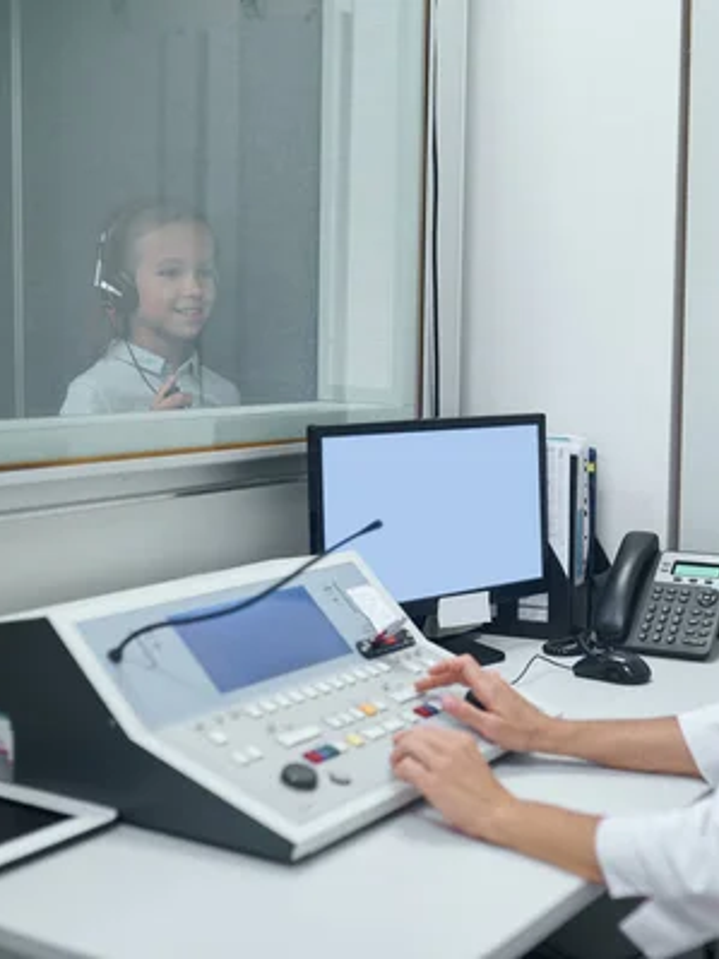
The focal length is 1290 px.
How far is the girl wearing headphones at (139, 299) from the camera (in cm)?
186.1
